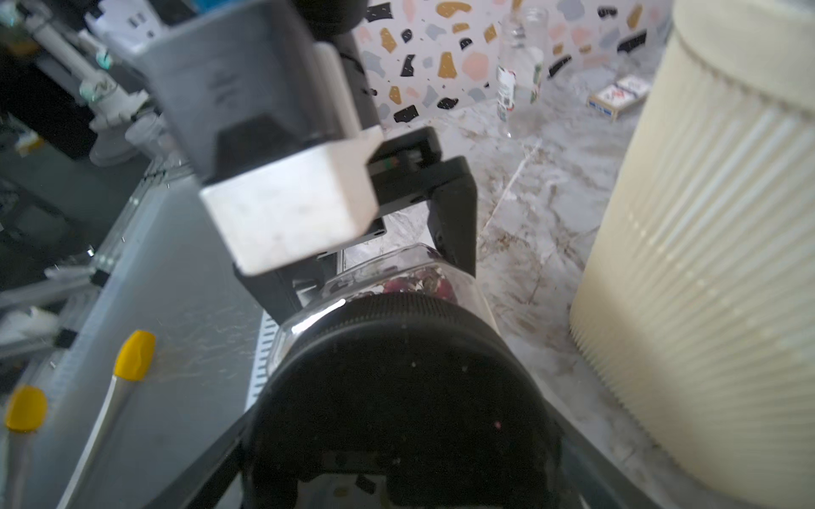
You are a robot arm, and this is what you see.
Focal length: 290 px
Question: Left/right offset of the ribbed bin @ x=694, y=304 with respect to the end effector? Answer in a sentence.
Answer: The side offset from the fingertips to the ribbed bin works out to 6.0 in to the right.

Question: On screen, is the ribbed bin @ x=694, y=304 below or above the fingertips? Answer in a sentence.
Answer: The ribbed bin @ x=694, y=304 appears above the fingertips in the image.

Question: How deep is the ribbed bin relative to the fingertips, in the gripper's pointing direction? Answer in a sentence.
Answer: The axial distance from the jaws to the ribbed bin is 2.4 in.

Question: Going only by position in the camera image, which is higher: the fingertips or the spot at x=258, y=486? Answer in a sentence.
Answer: In the camera image, the fingertips appear higher than the spot at x=258, y=486.

